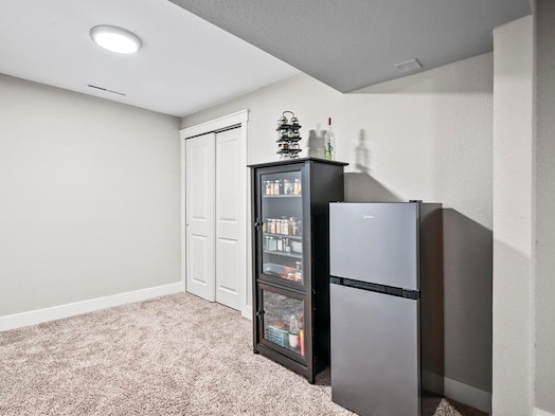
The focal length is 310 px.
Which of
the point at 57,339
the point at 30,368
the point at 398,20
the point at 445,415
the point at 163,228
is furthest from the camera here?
the point at 163,228

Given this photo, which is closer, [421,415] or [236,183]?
[421,415]

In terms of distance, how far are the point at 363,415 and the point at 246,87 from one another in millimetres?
3048

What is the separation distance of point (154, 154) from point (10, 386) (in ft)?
9.54

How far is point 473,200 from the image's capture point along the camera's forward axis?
2014mm

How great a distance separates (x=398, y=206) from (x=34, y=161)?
11.8 feet

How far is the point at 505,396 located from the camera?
1648 millimetres

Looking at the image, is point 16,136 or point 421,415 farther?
point 16,136

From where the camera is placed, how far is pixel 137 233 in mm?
4050

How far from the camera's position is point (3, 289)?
3.03 meters

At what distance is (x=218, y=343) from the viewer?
9.24 ft

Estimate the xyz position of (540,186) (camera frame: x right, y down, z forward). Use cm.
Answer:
(149, -12, 180)

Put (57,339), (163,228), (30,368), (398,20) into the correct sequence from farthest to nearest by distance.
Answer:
(163,228) > (57,339) > (30,368) > (398,20)

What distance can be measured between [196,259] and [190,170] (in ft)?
4.13

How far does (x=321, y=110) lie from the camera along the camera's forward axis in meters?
2.82

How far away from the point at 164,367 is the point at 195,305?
1494 mm

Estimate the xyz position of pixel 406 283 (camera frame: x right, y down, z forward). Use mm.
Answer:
(708, 416, 1736)

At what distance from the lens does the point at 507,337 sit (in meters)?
1.65

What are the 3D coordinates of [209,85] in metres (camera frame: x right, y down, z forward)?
(-0.72, -1.29, 3.24)

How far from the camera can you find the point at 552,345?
1.77 meters

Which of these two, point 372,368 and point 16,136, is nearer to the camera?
point 372,368

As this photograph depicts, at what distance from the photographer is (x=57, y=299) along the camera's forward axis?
3.37 m

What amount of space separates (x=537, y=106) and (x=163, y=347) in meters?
3.19
